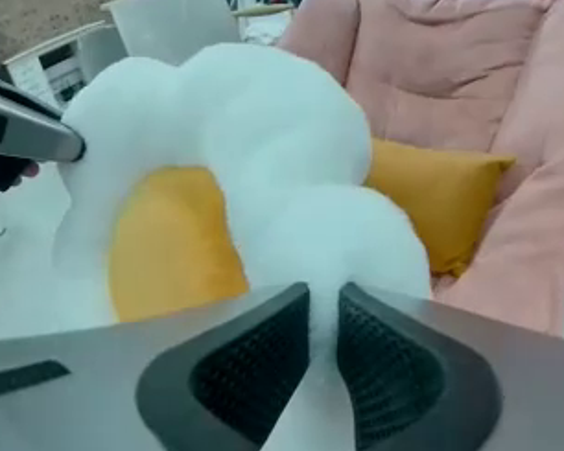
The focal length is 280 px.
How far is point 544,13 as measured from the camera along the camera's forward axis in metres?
0.23

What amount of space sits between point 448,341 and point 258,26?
6.232ft

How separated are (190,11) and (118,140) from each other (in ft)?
3.42

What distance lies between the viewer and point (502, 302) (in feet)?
0.79

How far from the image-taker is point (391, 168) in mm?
391

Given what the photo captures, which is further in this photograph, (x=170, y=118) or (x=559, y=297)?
(x=559, y=297)

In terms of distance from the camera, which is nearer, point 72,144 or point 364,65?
point 72,144

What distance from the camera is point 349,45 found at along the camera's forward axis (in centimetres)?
49.0

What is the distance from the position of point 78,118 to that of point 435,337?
0.25 meters

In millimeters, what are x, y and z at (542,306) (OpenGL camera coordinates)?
(249, -96, -209)

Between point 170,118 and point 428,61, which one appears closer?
point 170,118

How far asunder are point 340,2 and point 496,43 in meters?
0.33

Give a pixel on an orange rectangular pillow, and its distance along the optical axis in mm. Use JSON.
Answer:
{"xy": [437, 205], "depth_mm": 333}

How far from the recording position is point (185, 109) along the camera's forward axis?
14.6cm

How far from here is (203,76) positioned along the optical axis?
0.14 m

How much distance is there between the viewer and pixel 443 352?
0.06 meters

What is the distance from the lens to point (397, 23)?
0.40 meters

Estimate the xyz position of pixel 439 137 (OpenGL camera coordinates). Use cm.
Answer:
(28.5, 15.2, -43.3)
